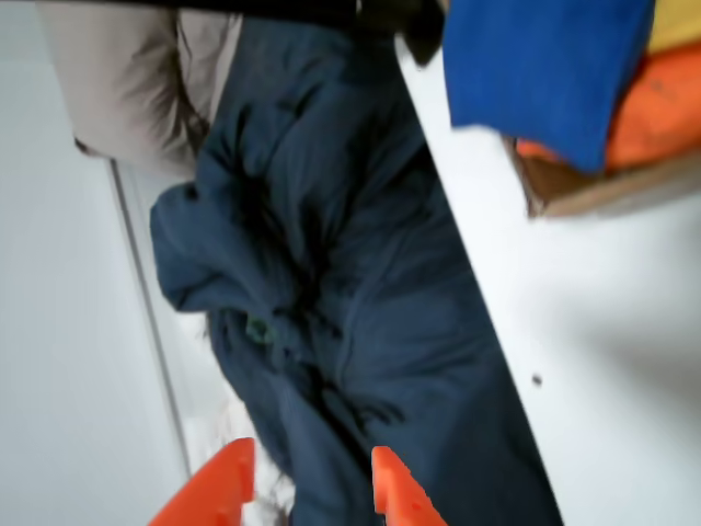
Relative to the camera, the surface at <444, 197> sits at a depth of seventeen inches.
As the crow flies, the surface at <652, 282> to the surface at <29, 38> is forty-eight inches.
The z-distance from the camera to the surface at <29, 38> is thirty-three inches.
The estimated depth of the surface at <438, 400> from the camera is seventeen inches.
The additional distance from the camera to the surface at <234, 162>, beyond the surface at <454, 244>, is eight inches.
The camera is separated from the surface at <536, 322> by eleven inches.
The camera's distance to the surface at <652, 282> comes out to eight inches.
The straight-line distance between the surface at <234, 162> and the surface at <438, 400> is eighteen inches.
